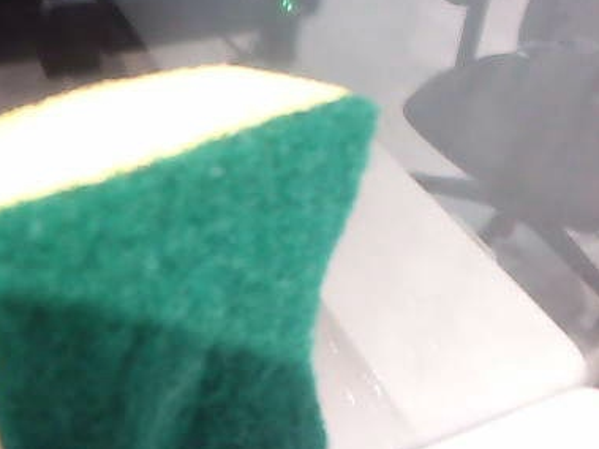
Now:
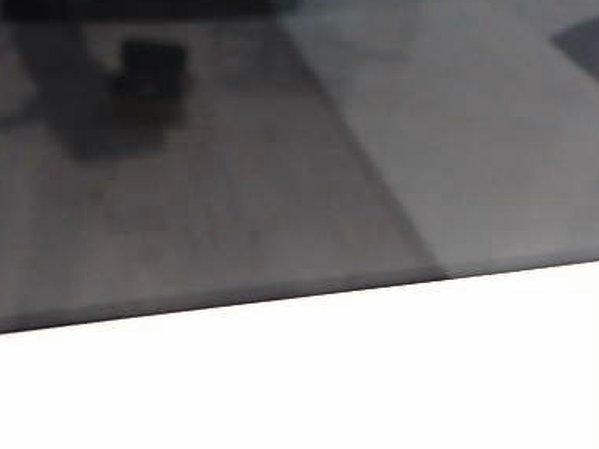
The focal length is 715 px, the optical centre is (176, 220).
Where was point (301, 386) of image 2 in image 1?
out of view
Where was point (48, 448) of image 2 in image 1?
out of view
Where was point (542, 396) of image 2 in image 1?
out of view
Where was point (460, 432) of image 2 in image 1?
out of view
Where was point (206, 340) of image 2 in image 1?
out of view
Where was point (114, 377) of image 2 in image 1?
out of view
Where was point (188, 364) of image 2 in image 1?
out of view
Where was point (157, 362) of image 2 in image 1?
out of view
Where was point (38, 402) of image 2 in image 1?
out of view
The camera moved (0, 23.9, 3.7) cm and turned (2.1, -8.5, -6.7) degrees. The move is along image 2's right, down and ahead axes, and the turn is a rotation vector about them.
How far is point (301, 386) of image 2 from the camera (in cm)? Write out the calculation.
In image 1: out of view, so can't triangulate
Depth by eye ≈ 47.5 cm
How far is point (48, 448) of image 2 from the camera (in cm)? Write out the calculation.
In image 1: out of view, so can't triangulate
Depth by eye ≈ 43.4 cm
